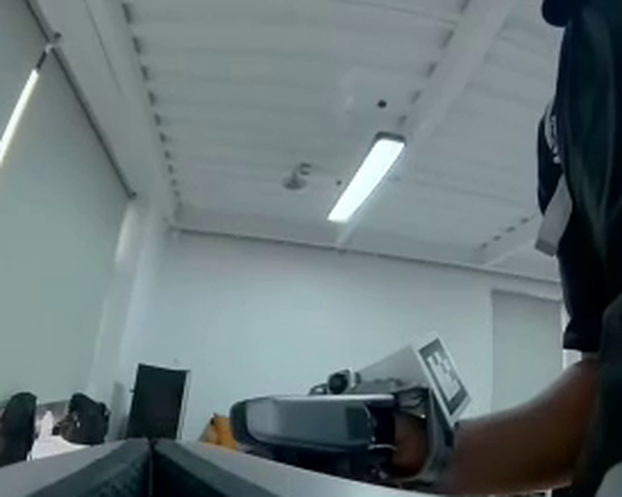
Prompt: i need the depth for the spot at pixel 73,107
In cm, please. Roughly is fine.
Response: 161 cm

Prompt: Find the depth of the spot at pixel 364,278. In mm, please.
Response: 4162 mm

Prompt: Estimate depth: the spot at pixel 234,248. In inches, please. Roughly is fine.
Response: 153 in

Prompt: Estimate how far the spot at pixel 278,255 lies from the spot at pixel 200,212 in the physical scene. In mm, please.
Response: 1014 mm

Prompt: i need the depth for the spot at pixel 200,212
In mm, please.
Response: 3844 mm

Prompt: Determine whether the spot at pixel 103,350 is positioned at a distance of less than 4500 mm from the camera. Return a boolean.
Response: True

